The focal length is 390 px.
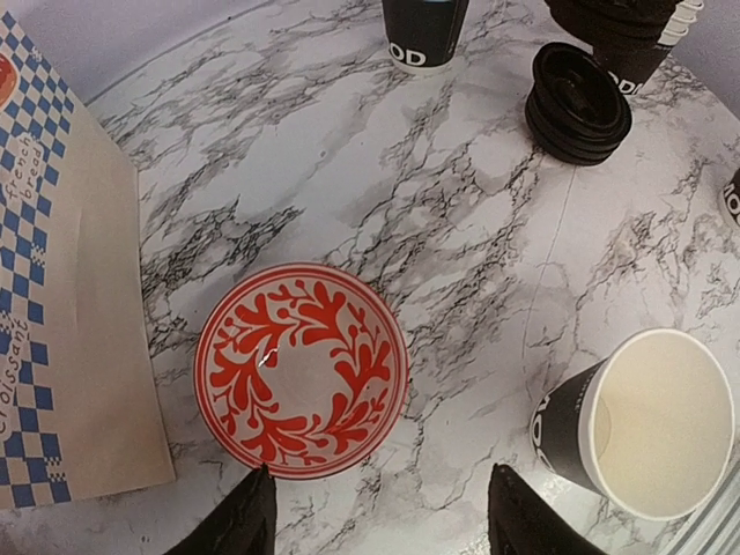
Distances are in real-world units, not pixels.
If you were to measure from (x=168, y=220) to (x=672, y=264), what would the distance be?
17.04 inches

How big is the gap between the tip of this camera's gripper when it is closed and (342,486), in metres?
0.15

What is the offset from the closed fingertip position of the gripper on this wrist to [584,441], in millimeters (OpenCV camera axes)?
(83, 10, 42)

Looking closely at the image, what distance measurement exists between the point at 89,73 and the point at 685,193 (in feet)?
2.29

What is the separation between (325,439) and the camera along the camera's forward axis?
0.21m

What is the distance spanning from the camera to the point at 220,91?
0.34m

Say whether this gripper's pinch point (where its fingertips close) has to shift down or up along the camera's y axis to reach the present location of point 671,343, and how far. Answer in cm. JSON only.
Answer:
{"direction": "up", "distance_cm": 2.6}

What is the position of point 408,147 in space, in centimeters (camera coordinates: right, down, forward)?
(2.6, -11.5, 31.1)

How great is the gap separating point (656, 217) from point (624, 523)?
0.837 feet

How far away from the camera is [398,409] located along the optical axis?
184mm

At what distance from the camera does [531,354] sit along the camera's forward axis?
25.1 centimetres

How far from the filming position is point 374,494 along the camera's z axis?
22.3 cm

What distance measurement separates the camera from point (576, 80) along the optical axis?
0.28m

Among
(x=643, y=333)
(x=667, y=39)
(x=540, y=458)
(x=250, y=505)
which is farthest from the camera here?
(x=667, y=39)

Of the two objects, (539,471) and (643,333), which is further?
(539,471)

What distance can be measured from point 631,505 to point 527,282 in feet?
0.57

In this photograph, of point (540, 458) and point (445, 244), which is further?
point (445, 244)

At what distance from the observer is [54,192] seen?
7.27 inches

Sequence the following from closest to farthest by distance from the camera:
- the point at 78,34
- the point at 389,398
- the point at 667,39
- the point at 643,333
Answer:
the point at 643,333, the point at 389,398, the point at 667,39, the point at 78,34

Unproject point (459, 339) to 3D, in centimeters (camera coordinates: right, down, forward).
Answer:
(5.5, 3.6, 25.6)

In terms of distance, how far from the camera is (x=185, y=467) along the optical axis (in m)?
0.23

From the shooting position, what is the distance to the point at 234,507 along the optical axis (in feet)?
0.23

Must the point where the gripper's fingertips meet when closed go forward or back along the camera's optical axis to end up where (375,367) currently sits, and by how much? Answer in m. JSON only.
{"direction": "forward", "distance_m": 0.130}

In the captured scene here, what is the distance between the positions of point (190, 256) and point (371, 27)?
1.040 feet

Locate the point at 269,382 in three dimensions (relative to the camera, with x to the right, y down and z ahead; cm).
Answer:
(-6.7, 6.0, 23.2)

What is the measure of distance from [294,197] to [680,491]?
31.1cm

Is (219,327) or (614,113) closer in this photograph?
(219,327)
